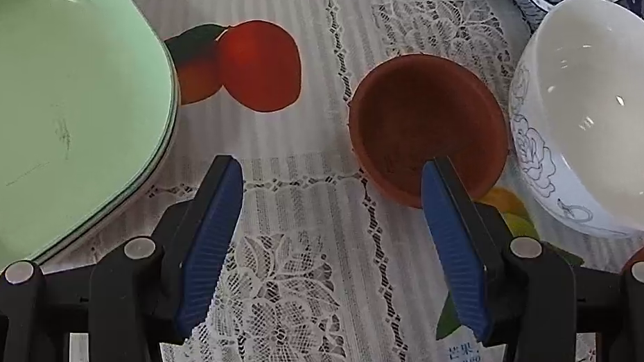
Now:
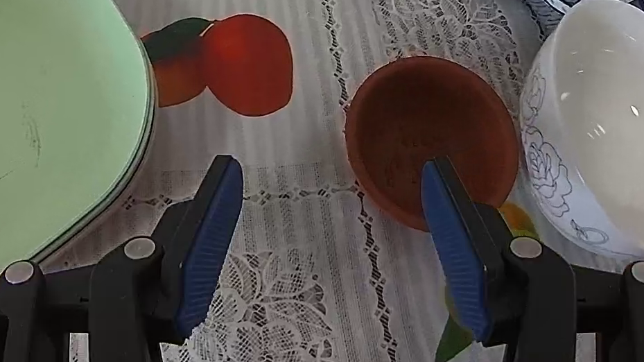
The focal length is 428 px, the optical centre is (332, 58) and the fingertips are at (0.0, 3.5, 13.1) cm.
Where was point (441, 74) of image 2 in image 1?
[437, 71]
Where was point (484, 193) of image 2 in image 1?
[477, 179]
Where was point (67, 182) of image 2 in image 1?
[95, 174]
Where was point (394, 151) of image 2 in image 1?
[394, 141]
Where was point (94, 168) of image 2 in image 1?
[120, 159]
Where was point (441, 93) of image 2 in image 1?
[436, 89]
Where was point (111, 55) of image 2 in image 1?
[136, 59]
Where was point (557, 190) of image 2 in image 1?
[542, 171]
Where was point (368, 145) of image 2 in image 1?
[370, 136]
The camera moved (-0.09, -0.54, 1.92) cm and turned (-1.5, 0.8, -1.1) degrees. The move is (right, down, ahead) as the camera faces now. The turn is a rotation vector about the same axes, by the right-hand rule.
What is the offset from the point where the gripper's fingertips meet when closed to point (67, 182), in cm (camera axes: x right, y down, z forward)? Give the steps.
In image 1: (95, 174)
Lens distortion: too large to triangulate
Estimated depth ≈ 13.7 cm
Right of the camera ≈ -10.2 cm
Down from the camera ≈ 4.8 cm
From the fingertips = (right, down, depth) - fingertips = (-10.2, 4.8, 13.7) - (0.0, 3.5, 13.1) = (-10.2, 1.3, 0.6) cm
If I closed now, would that point be between the fingertips? no
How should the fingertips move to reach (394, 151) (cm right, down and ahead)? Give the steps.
In image 1: (394, 141)
Lens distortion: small
Corrected for the turn = (394, 141) rotated by (1.5, -0.8, 1.1) degrees = (386, 130)
Shift in y = 130 - 151 = -21 px
Pixels from centre = 130 - 58 = 72 px
Depth = (focal length × move down - pixels from centre × move ahead) / shift = (428 × (-0.54) - 72 × 1.92) / (-21) = (-231.12 - 138.24) / (-21) = -369.36 / (-21) = 17.6 cm
Right of the camera = (x - centre x) × depth / focal length = (394 - 332) × 17.6 / 428 = 2.5 cm
Down from the camera = (y - centre y) × depth / focal length = (151 - 58) × 17.6 / 428 = 3.8 cm
From the fingertips = (right, down, depth) - fingertips = (2.5, 3.8, 17.6) - (0.0, 3.5, 13.1) = (2.5, 0.3, 4.5) cm
If I closed now, would that point be between the fingertips? no
